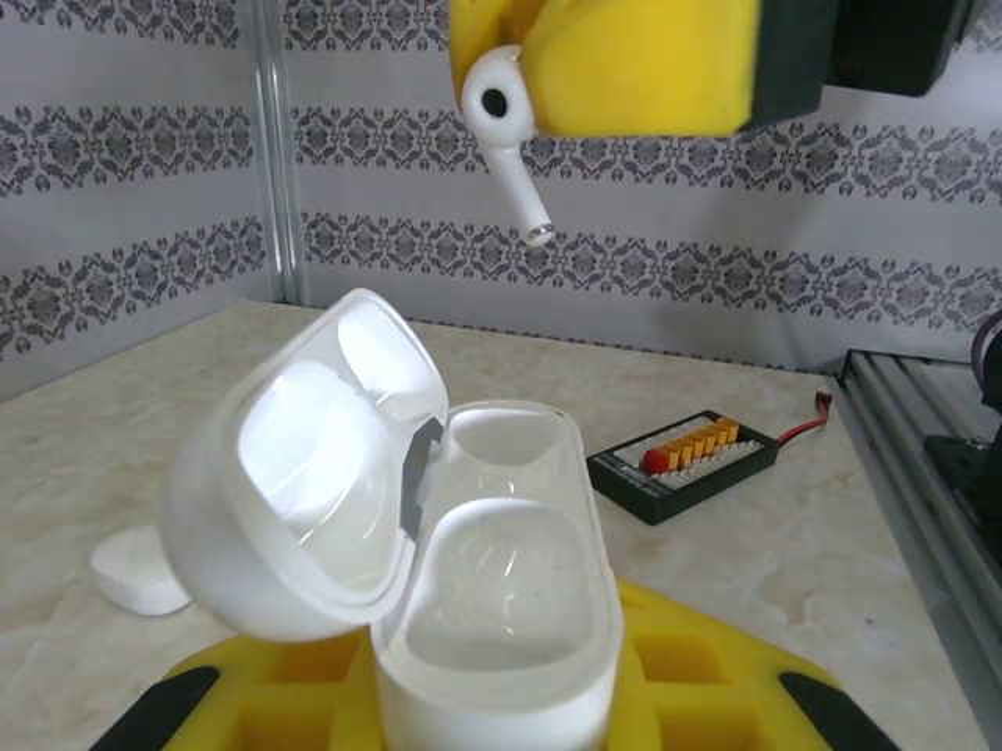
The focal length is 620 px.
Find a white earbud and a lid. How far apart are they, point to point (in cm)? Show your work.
White earbud: pixel (504, 124), depth ≈ 10.0 cm
Lid: pixel (299, 471), depth ≈ 6.0 cm
Gap across the image ≈ 5.5 cm
Depth gap = 10.0 - 6.0 = 4.0 cm
Total distance = √(gap across the image² + depth gap²) = √(5.5² + 4.0²) = 6.8 cm
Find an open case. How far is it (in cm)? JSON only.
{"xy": [493, 628], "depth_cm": 5.8}
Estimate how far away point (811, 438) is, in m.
0.508
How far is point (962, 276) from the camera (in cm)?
63.5
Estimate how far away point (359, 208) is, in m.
0.816
